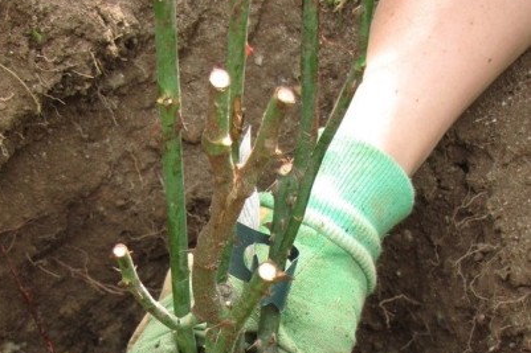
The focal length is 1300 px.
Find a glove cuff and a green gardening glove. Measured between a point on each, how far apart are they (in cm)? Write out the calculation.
Glove cuff: pixel (359, 200), depth ≈ 75.4 cm
Green gardening glove: pixel (311, 302), depth ≈ 74.1 cm
Difference across the image ≈ 6.5 cm
Depth difference = 75.4 − 74.1 = 1.3 cm
Straight-line distance = √(difference across the image² + depth difference²) = √(6.5² + 1.3²) = 6.6 cm
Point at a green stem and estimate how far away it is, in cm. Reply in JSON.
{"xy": [295, 172], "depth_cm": 63.8}
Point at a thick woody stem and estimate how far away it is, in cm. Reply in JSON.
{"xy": [231, 212], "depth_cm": 55.3}
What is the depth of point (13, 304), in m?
0.84
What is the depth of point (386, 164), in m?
0.76
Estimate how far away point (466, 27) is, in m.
0.79
